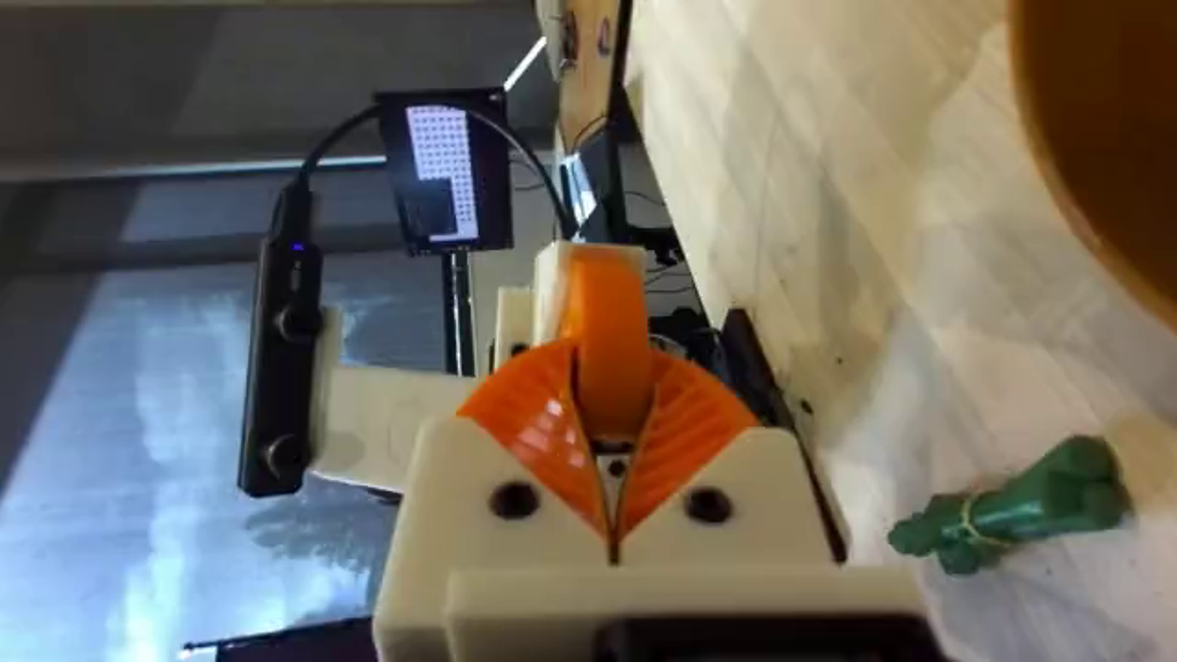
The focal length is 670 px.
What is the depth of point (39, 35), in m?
2.495
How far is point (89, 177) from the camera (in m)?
2.887
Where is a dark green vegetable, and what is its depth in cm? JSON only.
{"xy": [1012, 506], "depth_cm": 22.8}
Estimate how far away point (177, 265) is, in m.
2.695
